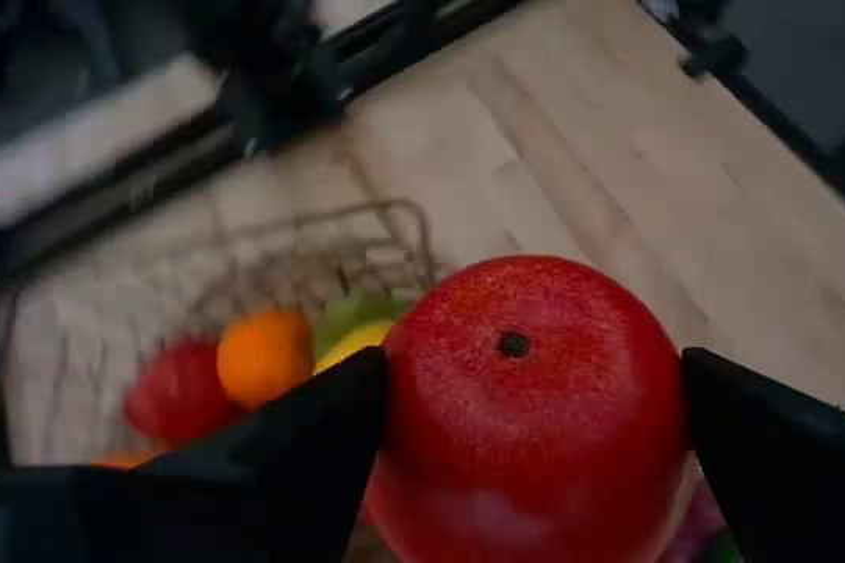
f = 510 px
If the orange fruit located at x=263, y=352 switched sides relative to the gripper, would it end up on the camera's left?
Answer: no
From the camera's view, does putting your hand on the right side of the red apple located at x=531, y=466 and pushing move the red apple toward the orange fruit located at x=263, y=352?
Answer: yes
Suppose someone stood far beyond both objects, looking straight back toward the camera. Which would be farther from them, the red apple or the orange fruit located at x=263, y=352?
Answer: the red apple
